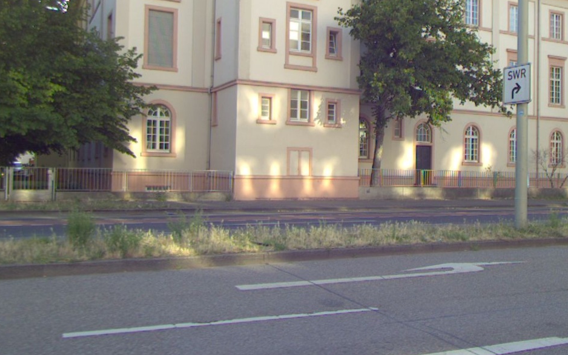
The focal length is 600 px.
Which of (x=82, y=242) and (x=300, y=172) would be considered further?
(x=300, y=172)

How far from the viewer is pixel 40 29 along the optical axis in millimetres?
22281

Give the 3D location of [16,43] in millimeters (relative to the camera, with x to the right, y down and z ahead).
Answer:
(-8911, -4321, 20456)

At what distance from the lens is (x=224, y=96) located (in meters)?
25.8

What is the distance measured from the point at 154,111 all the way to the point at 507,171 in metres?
21.7

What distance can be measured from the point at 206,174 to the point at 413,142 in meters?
12.0

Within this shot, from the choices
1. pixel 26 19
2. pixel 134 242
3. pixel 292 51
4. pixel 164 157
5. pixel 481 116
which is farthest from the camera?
pixel 481 116

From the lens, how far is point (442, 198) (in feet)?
87.5

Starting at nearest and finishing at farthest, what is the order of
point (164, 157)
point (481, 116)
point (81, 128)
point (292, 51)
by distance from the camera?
1. point (81, 128)
2. point (292, 51)
3. point (164, 157)
4. point (481, 116)

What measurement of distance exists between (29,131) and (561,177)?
1237 inches

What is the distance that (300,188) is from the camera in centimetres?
2592

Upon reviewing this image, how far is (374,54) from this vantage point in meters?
25.0

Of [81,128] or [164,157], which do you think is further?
[164,157]

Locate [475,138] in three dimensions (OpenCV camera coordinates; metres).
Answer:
(11.58, -2.27, 35.18)

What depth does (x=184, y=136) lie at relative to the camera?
27711 millimetres

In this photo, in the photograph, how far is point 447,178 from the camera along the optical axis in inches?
1349

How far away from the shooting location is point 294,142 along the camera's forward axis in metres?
25.8

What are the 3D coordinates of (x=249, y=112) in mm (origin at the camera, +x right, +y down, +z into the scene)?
(-1384, -2579, 24920)

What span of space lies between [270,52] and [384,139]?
9590mm

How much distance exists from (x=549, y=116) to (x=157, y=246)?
1382 inches

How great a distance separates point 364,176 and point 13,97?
1750 cm

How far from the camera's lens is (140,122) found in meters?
26.9

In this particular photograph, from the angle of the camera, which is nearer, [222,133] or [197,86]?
[222,133]
